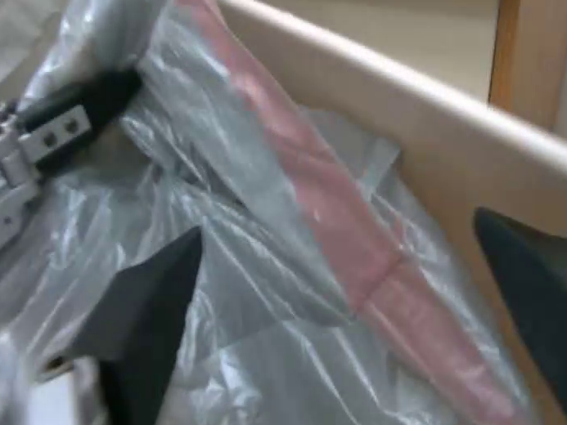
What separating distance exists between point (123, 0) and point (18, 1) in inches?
10.28

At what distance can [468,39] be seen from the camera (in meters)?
0.269

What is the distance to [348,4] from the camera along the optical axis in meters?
0.321

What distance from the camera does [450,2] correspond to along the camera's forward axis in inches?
10.53

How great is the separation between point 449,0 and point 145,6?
20.2 cm

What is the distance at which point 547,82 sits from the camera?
41.5 cm

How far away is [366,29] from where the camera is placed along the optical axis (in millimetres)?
320

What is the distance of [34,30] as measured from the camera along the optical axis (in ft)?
1.265

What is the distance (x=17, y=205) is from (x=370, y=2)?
25.5 cm

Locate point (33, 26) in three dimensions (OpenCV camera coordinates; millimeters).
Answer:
(-234, -131, 383)

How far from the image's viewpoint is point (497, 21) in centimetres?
25.4

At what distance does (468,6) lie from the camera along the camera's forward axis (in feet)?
0.855

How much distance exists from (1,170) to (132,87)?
0.200 ft

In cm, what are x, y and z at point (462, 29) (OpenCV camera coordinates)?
(12.7, -9.7, 27.0)

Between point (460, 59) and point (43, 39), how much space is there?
384 mm

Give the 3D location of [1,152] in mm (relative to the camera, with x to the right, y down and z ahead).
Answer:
(-116, -19, 171)

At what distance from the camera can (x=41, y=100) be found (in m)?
0.187

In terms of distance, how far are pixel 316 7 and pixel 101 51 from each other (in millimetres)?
206
